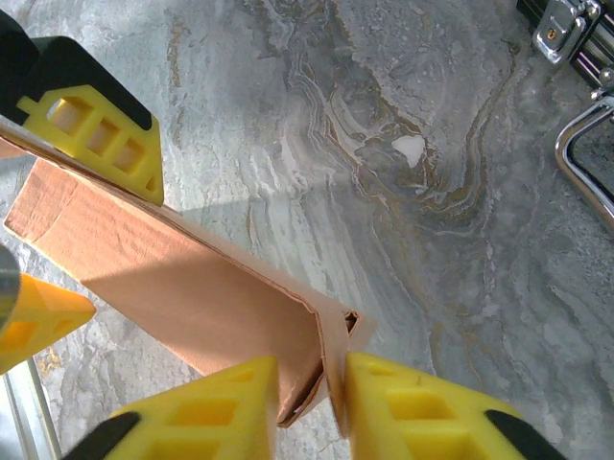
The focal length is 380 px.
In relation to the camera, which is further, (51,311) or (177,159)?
(177,159)

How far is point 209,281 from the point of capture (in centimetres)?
12.1

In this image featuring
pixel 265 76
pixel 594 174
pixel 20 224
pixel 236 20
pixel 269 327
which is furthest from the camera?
pixel 236 20

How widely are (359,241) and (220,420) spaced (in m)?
0.162

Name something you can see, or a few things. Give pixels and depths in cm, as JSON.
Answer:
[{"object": "paper box", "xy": [192, 278], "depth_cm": 12.4}]

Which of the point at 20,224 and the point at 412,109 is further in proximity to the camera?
the point at 412,109

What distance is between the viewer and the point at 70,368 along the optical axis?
25.0cm

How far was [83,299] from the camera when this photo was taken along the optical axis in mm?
151

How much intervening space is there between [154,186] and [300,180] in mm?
117

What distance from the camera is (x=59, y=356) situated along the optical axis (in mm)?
254

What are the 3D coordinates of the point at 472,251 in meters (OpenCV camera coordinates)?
(0.091, 0.012, 0.208)

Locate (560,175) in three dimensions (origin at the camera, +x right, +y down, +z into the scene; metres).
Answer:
(0.140, -0.030, 0.206)

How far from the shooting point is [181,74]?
0.293 meters

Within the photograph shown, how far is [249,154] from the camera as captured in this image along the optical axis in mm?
259

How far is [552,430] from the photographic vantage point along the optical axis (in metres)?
0.178

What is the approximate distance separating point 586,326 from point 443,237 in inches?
3.19

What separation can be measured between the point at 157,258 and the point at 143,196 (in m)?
0.024

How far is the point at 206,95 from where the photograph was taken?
0.923ft
